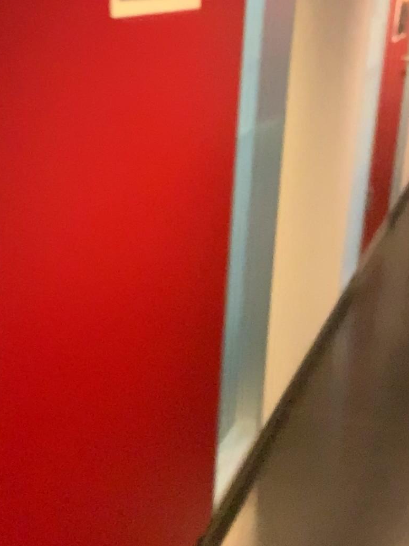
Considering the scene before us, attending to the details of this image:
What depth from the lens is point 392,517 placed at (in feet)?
8.44

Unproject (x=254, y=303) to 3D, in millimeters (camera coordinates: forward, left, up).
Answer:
(2764, -162, -98)

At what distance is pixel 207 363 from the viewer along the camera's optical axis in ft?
7.02

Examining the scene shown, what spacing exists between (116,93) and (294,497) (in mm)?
1646

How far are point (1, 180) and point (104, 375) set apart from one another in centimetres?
54

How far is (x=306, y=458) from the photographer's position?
287 centimetres

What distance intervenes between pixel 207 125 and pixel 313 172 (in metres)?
1.13

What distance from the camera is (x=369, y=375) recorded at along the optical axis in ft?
11.4

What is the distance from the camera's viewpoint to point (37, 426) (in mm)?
1349

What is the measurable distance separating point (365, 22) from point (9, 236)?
102 inches

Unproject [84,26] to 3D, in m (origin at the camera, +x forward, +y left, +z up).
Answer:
(1.25, 0.18, 0.36)

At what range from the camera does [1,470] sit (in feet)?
4.16

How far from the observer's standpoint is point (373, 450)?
2.92 meters

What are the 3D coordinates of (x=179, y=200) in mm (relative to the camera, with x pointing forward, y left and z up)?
(1775, 52, 150)

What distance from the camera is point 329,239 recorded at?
3.37 metres

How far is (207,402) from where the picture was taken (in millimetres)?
2205
